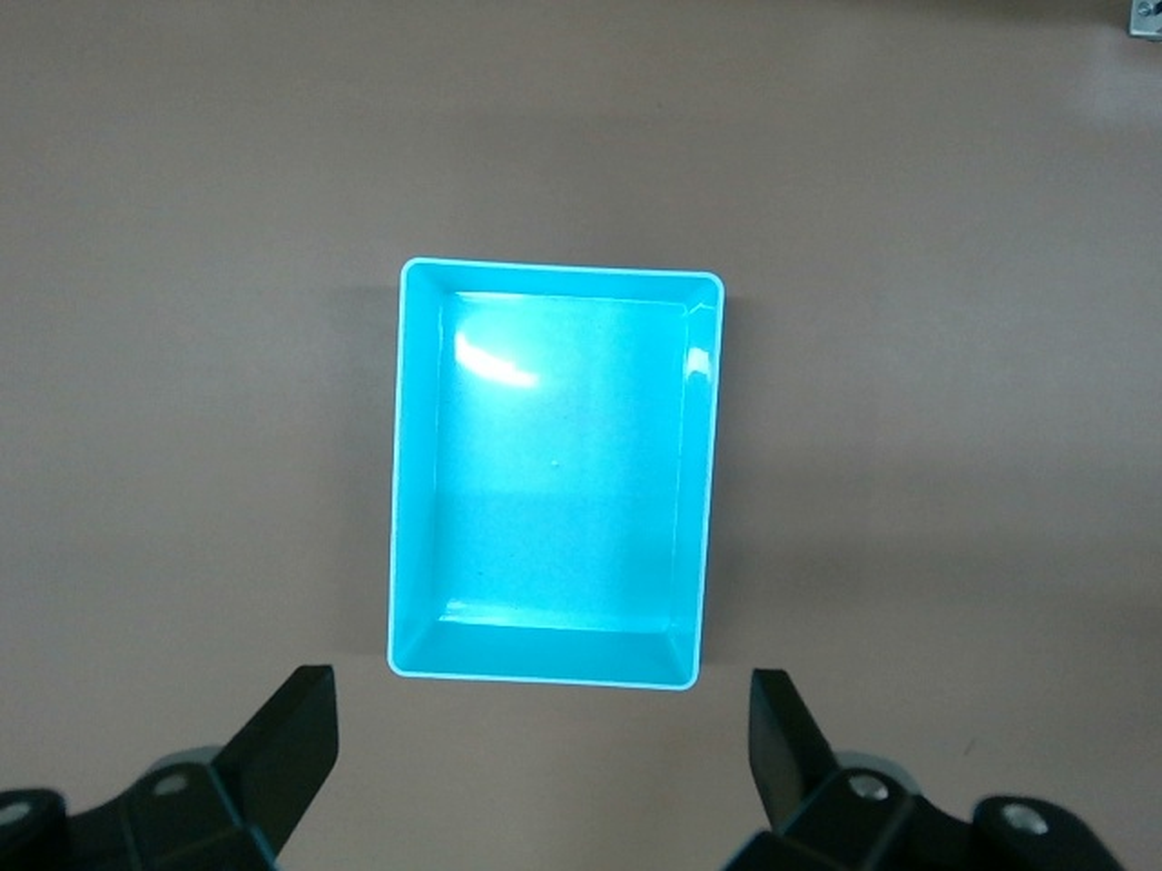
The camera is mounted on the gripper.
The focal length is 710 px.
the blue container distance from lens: 0.630 m
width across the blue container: 0.245 m
